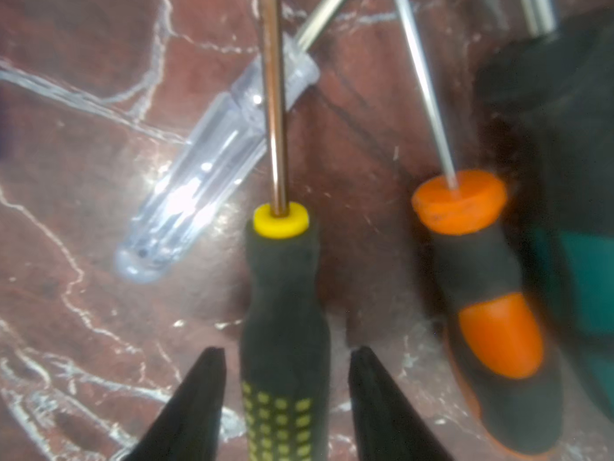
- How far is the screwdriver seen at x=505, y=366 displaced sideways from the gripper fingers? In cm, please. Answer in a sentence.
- Seen from the wrist camera, the screwdriver seen at x=505, y=366 is offset from the fingertips by 5.4 cm to the right.
